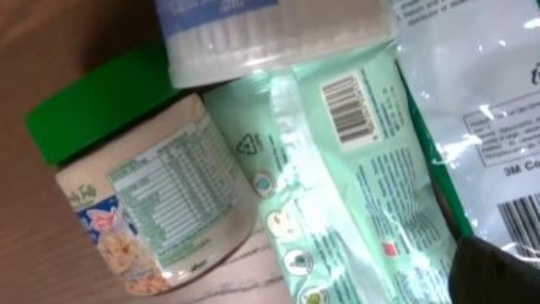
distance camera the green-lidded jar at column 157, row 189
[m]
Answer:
0.165 meters
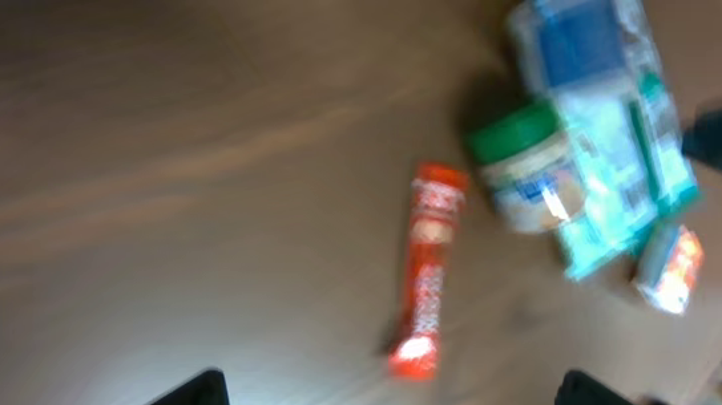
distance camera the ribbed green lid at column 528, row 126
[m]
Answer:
0.290 meters
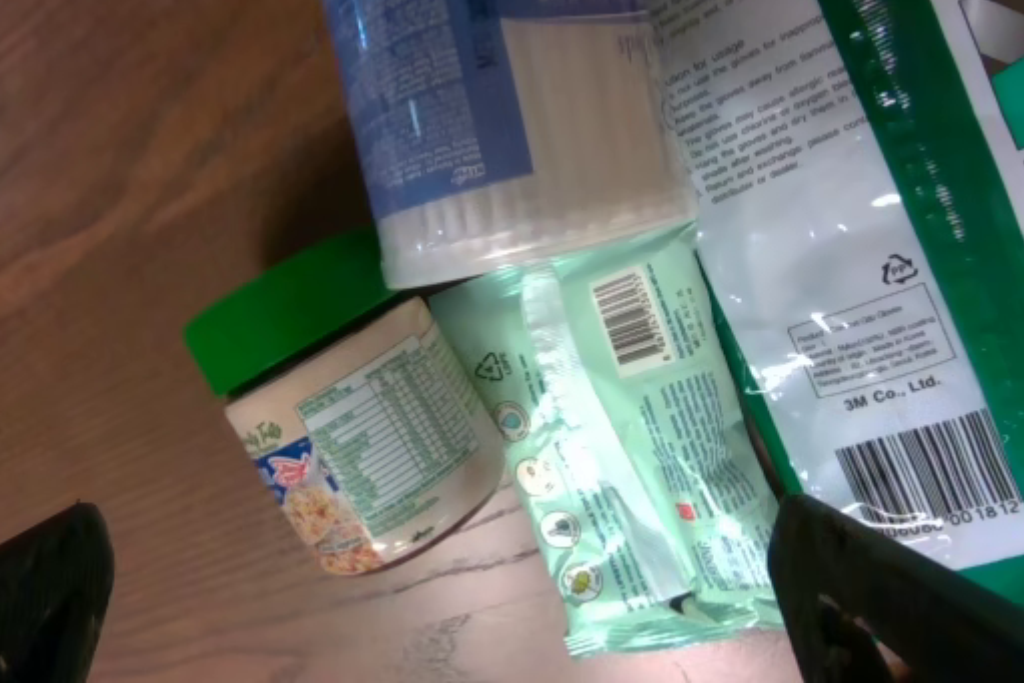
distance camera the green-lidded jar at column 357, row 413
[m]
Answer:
0.165 meters
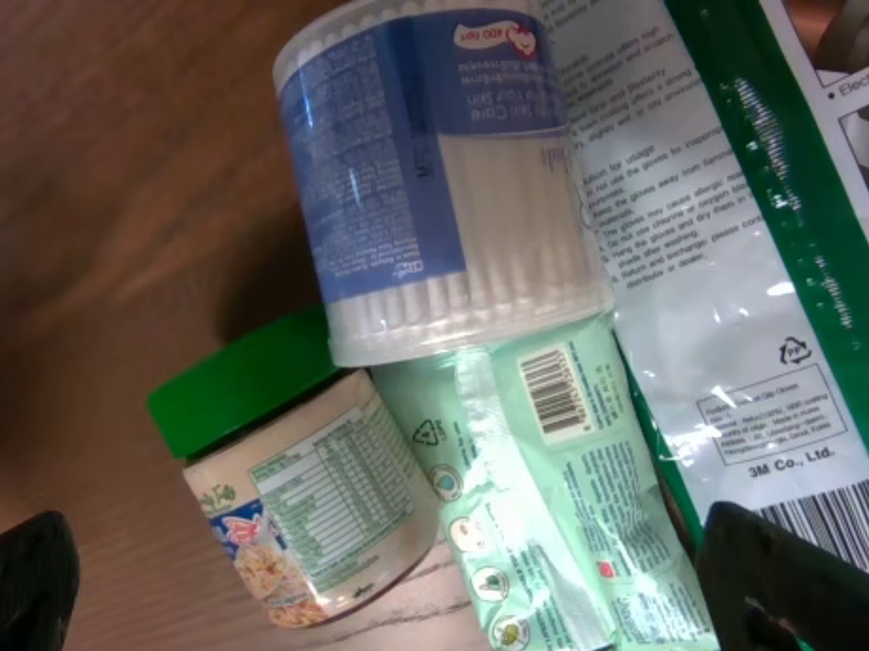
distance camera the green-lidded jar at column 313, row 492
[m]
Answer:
0.170 meters
